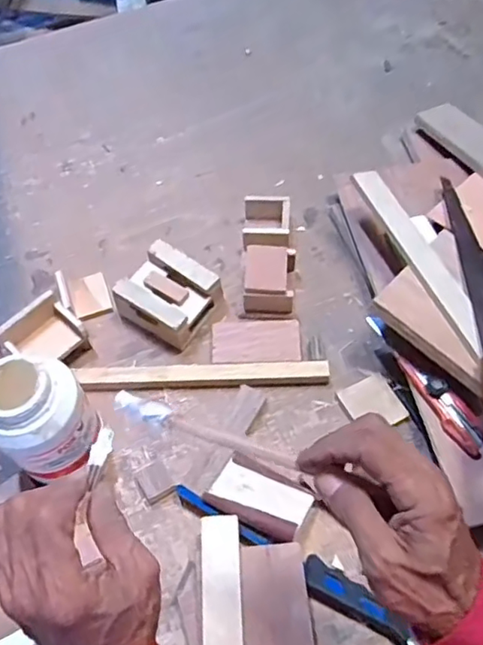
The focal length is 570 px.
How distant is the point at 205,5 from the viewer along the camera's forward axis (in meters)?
1.049

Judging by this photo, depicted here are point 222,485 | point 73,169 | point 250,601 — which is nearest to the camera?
point 250,601

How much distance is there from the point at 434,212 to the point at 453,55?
1.230ft

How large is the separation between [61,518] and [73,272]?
51.5 cm

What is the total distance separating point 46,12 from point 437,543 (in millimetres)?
1777

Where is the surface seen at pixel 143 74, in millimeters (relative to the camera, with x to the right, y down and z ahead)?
(-166, -419, 963)

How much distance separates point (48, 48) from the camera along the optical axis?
1009mm

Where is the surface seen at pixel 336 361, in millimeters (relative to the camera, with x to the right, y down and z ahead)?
(112, 46, 683)

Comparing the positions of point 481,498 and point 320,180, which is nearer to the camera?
point 481,498

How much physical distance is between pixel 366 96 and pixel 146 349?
549 millimetres

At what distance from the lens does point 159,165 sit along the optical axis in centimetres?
85.9

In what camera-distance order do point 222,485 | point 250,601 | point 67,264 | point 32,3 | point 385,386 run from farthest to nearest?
point 32,3 → point 67,264 → point 385,386 → point 222,485 → point 250,601

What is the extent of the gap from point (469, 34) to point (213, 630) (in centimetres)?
99.3

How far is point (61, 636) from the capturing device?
29.8cm

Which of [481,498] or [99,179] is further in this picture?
[99,179]

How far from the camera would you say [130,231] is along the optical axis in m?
0.799

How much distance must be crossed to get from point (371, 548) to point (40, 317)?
1.640 ft

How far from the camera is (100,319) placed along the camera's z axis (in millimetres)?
723

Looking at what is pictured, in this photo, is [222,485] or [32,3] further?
[32,3]

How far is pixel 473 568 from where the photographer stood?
12.58 inches

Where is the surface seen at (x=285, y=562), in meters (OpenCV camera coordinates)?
(0.042, 0.227, 0.539)

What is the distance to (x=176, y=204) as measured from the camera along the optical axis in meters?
0.818

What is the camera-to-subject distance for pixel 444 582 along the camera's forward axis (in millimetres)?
307
